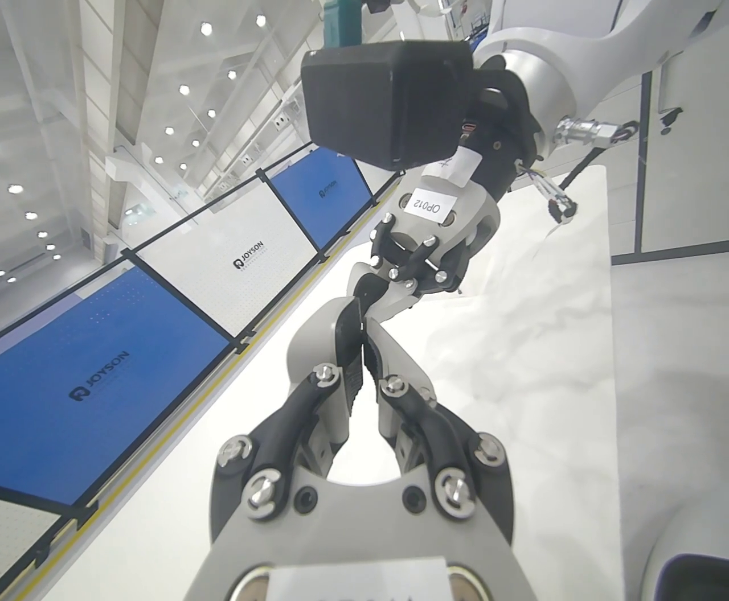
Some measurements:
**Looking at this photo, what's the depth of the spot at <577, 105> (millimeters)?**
The spot at <577, 105> sits about 156 mm away.

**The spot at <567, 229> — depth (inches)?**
12.5 in from the camera.

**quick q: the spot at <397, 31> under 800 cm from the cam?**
Yes

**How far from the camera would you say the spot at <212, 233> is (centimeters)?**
Estimated at 231.8 cm.

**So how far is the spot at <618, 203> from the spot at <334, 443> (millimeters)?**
I get 1294 mm.

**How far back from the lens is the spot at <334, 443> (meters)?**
Roughly 0.097 m from the viewpoint.

